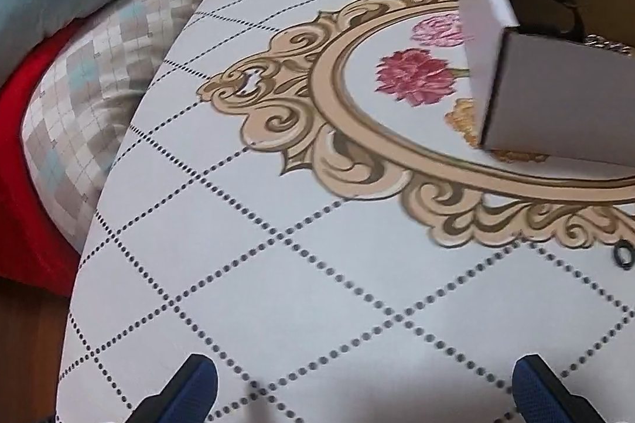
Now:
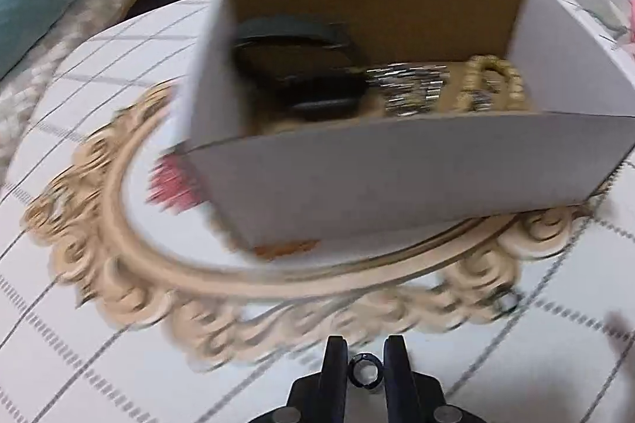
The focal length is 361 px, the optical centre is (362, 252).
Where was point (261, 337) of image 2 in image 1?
[502, 225]
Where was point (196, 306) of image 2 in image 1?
[437, 188]
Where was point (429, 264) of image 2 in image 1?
[630, 196]
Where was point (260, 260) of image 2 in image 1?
[497, 161]
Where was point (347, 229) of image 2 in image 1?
[576, 150]
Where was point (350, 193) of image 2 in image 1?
[600, 117]
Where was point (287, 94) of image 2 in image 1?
hidden
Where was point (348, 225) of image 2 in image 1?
[579, 147]
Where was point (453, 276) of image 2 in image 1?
out of view
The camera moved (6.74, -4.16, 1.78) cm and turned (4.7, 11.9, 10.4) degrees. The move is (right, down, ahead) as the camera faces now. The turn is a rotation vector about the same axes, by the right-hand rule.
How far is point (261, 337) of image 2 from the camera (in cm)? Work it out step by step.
Same point in image 1: (502, 225)
Lens distortion: too large to triangulate
Depth by eye ≈ 13.9 cm
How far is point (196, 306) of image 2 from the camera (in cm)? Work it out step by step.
Same point in image 1: (437, 188)
Lens distortion: too large to triangulate
Depth by eye ≈ 14.3 cm
